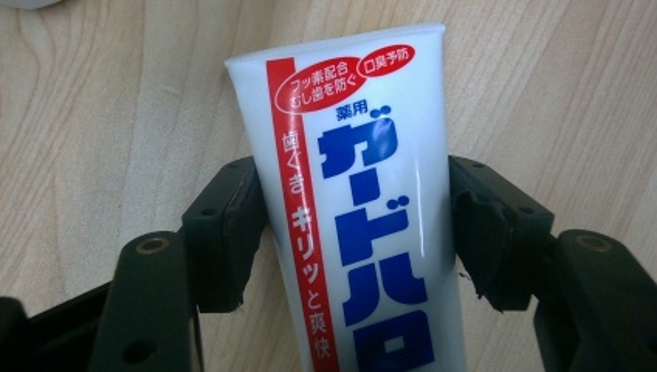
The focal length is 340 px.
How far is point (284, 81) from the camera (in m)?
0.08
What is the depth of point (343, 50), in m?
0.07
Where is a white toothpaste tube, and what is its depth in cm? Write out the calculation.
Location: (341, 96)
Opposite edges: (268, 208), (449, 197)
Size in the image = sqrt((449 - 268)^2 + (208 - 197)^2) = 181 px
Real size: about 4.4 cm
Depth = focal length * real size / size in the image = 340 * 4.4 / 181 = 8.3 cm
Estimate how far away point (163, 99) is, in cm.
10.5
